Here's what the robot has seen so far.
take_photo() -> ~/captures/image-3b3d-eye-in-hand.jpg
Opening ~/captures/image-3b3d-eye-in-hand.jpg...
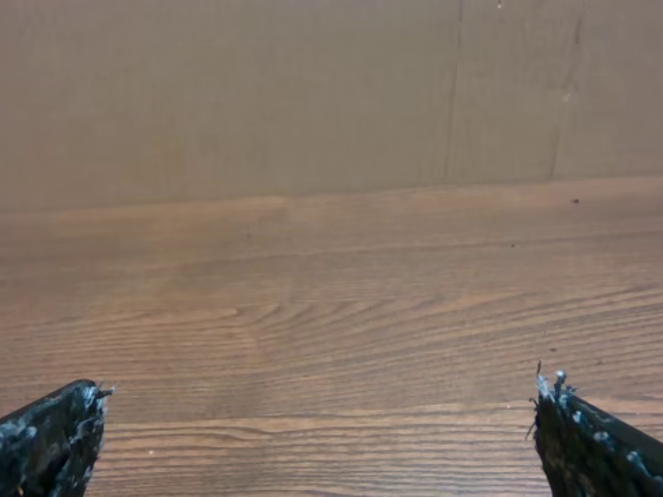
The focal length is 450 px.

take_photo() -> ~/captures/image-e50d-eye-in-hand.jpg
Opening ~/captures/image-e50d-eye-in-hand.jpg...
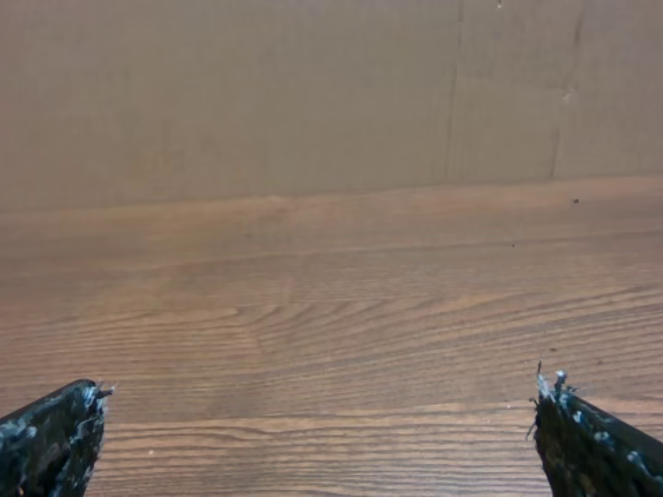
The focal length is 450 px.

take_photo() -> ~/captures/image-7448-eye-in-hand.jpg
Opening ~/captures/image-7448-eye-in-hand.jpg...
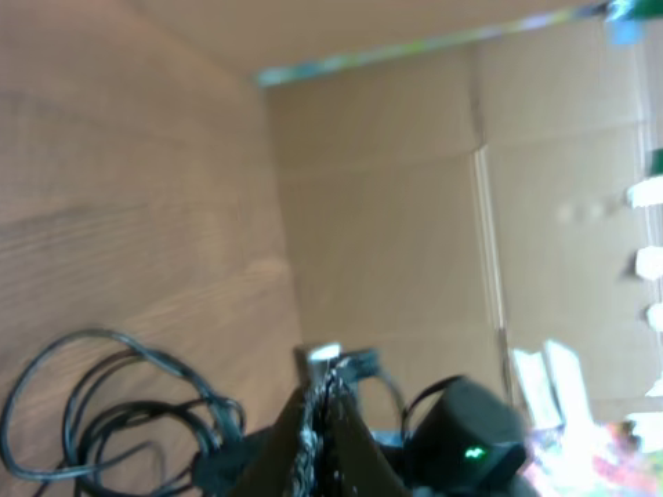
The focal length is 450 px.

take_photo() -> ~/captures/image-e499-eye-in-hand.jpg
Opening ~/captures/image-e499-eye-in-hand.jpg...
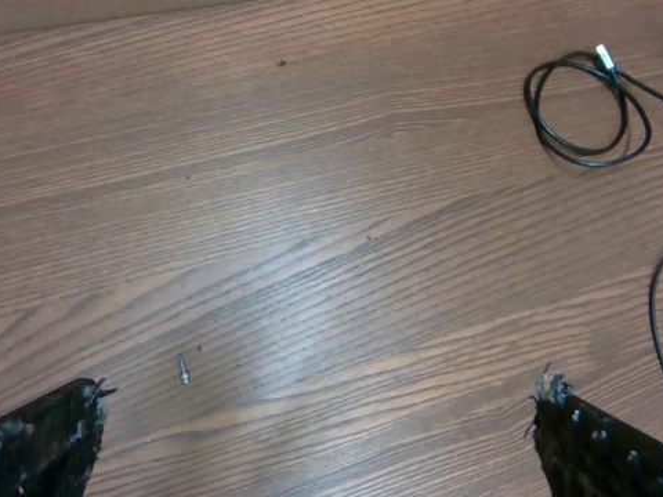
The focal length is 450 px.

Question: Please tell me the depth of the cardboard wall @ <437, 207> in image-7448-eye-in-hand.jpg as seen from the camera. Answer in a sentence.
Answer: Looking through the camera, the cardboard wall @ <437, 207> in image-7448-eye-in-hand.jpg is about 95.2 cm away.

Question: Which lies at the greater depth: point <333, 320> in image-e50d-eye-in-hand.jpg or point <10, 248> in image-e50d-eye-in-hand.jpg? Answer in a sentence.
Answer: Seen from the camera, of point <333, 320> in image-e50d-eye-in-hand.jpg and point <10, 248> in image-e50d-eye-in-hand.jpg the further one is point <10, 248> in image-e50d-eye-in-hand.jpg.

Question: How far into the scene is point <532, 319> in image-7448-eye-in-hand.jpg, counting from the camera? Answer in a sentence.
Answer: The depth of point <532, 319> in image-7448-eye-in-hand.jpg is 93.6 cm.

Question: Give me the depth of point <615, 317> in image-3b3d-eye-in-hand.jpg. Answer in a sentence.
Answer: The z-distance from the camera to point <615, 317> in image-3b3d-eye-in-hand.jpg is 36.8 cm.

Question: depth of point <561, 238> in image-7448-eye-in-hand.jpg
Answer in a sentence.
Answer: Point <561, 238> in image-7448-eye-in-hand.jpg appears at a camera distance of 90.7 cm.

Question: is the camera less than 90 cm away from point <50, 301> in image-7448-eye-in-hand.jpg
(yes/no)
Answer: Yes.

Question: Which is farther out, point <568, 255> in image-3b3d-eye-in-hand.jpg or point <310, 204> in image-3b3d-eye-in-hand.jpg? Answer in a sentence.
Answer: When point <568, 255> in image-3b3d-eye-in-hand.jpg and point <310, 204> in image-3b3d-eye-in-hand.jpg are compared by camera distance, the farther is point <310, 204> in image-3b3d-eye-in-hand.jpg.

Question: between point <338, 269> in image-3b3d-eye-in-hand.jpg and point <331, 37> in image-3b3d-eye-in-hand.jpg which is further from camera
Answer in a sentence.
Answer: Of point <338, 269> in image-3b3d-eye-in-hand.jpg and point <331, 37> in image-3b3d-eye-in-hand.jpg, the one with the larger depth is point <331, 37> in image-3b3d-eye-in-hand.jpg.

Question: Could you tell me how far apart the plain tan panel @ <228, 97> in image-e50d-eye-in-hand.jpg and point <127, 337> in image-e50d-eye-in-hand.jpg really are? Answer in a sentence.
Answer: The vector from the plain tan panel @ <228, 97> in image-e50d-eye-in-hand.jpg to point <127, 337> in image-e50d-eye-in-hand.jpg has a length of 32.7 cm.

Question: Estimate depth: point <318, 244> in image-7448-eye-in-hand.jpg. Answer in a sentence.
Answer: Point <318, 244> in image-7448-eye-in-hand.jpg appears at a camera distance of 101.3 cm.

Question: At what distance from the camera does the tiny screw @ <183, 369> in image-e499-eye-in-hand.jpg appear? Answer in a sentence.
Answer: The distance between the lens and the tiny screw @ <183, 369> in image-e499-eye-in-hand.jpg is 35.9 cm.

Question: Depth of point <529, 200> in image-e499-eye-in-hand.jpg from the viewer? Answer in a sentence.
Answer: Point <529, 200> in image-e499-eye-in-hand.jpg lies at roughly 45.6 cm from the camera.

